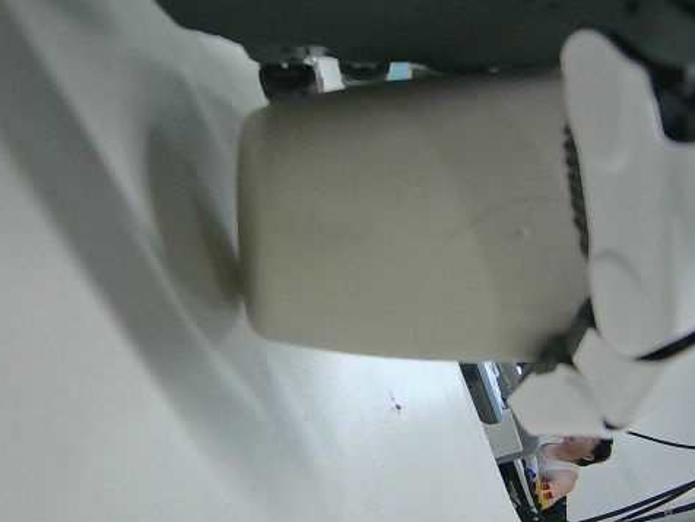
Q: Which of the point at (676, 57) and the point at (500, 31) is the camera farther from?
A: The point at (500, 31).
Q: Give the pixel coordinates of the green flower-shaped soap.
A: No green flower-shaped soap in view, so I can't say.
